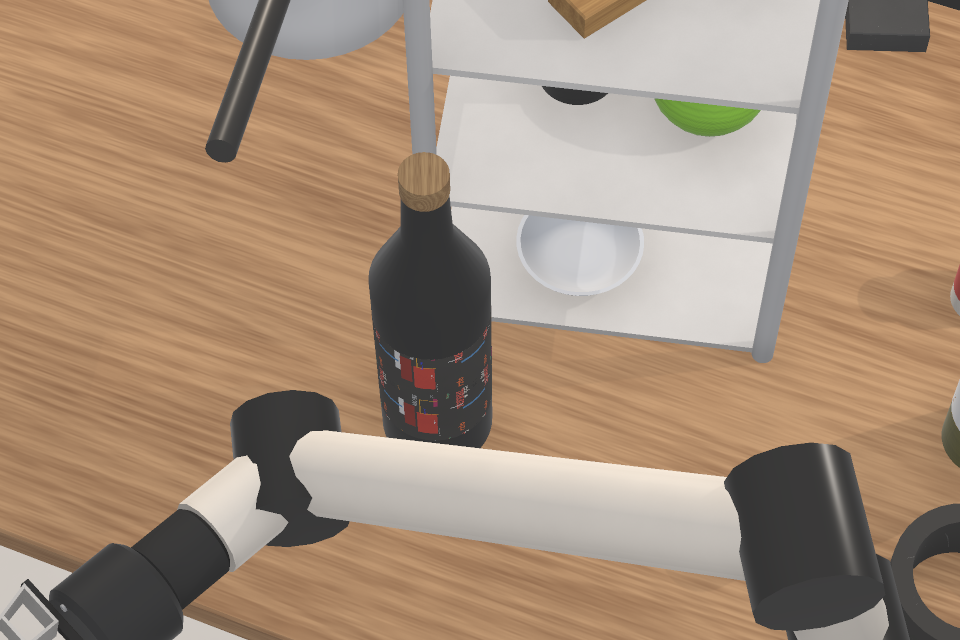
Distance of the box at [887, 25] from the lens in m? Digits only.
1.7

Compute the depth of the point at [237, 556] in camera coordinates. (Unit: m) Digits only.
1.3

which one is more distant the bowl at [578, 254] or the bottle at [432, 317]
bowl

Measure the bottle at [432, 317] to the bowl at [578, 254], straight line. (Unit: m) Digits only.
0.3

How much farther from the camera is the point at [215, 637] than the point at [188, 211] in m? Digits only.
0.7

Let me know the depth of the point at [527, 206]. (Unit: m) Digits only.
1.4

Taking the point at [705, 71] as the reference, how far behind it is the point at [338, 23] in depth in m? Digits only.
0.3

